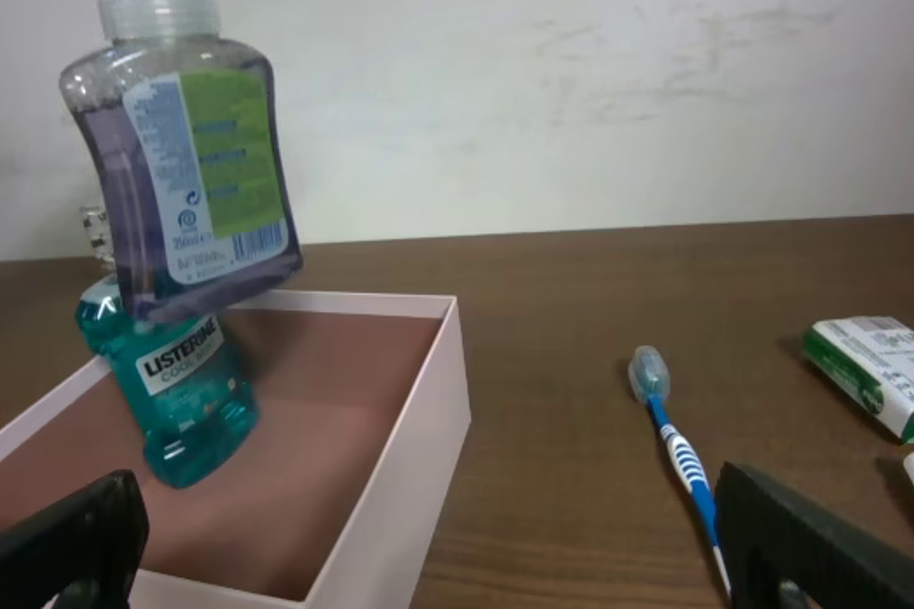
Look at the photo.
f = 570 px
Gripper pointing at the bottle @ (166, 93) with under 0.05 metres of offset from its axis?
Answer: No
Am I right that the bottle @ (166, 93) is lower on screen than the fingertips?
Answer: No
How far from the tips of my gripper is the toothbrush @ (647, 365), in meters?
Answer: 0.302 metres
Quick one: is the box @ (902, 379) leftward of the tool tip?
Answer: No
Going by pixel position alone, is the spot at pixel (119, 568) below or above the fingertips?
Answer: Below
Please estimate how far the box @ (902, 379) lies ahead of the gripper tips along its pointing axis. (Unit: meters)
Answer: 0.189 metres
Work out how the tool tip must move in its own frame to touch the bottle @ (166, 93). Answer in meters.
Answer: Left by 0.094 metres; up by 0.052 metres; forward by 0.149 metres
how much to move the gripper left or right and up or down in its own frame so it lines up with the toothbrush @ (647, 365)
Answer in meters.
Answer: Right by 0.146 metres; down by 0.120 metres
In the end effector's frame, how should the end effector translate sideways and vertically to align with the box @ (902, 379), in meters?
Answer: Right by 0.265 metres; down by 0.099 metres
